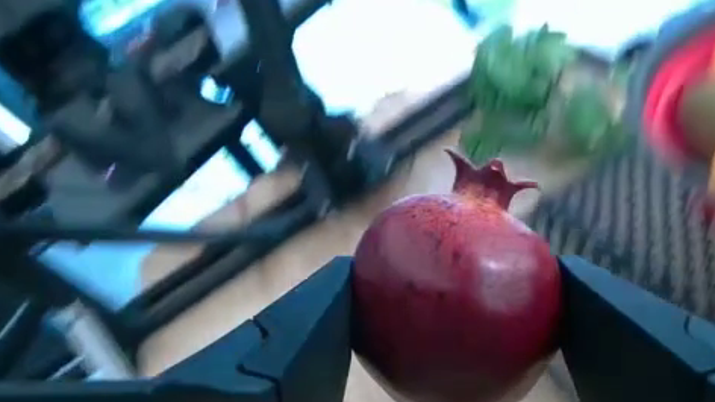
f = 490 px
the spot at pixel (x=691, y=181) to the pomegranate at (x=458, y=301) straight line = 8.4 in
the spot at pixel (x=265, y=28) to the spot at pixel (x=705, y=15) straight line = 17.9 in
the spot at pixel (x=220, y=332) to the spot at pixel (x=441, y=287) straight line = 24.1 in
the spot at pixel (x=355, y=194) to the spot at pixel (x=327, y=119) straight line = 4.6 in
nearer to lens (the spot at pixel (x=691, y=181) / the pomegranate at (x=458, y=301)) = The pomegranate at (x=458, y=301)
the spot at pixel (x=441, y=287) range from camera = 3.4 in
